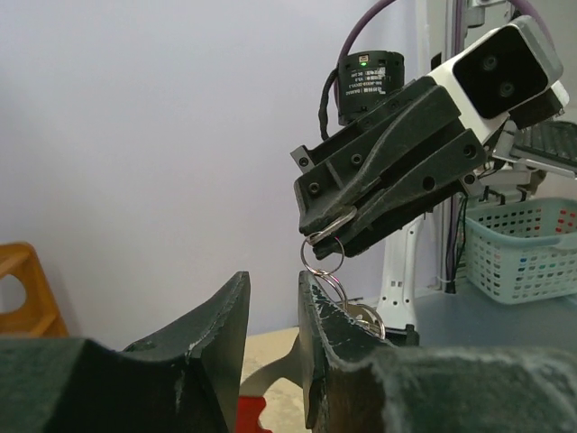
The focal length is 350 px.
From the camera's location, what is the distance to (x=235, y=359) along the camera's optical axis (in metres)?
0.107

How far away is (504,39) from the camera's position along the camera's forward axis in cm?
18.9

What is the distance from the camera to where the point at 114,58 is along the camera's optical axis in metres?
0.628

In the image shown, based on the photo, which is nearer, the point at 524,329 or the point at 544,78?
the point at 544,78

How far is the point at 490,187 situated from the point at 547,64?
0.770 m

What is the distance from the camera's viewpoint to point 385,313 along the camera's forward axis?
20.73 inches

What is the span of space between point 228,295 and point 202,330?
1.16 inches

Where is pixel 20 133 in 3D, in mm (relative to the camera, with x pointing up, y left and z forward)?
(156, 496, 630)

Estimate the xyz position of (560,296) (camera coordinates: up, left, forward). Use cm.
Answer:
(-17.0, -59.3, 76.9)

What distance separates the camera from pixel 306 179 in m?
0.208

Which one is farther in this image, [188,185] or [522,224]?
[522,224]

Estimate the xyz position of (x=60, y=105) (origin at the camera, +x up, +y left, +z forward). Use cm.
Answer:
(20.8, 42.2, 63.1)

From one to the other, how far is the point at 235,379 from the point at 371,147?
14.9 centimetres

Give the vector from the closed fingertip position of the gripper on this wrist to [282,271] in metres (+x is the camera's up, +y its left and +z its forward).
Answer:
(-0.094, 0.016, 0.663)

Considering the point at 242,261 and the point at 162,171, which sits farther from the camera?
the point at 242,261

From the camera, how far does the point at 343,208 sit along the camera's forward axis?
16.1 centimetres

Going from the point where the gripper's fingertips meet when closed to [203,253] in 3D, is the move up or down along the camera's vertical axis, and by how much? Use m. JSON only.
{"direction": "down", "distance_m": 0.048}

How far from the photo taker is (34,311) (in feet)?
2.154

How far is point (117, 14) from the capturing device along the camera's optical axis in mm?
613

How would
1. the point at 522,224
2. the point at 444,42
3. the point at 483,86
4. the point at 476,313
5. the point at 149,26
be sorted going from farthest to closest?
the point at 522,224 > the point at 476,313 > the point at 444,42 > the point at 149,26 > the point at 483,86

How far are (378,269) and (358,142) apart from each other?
27.04 inches

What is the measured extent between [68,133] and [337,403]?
75.3 centimetres

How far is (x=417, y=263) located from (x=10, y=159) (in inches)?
34.32

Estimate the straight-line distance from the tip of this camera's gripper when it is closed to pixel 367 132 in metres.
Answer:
0.109

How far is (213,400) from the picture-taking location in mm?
75

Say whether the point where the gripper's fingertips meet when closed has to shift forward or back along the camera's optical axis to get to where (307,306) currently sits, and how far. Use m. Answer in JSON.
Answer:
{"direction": "back", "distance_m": 0.041}

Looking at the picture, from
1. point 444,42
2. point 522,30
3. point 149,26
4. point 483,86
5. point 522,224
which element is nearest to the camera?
point 522,30
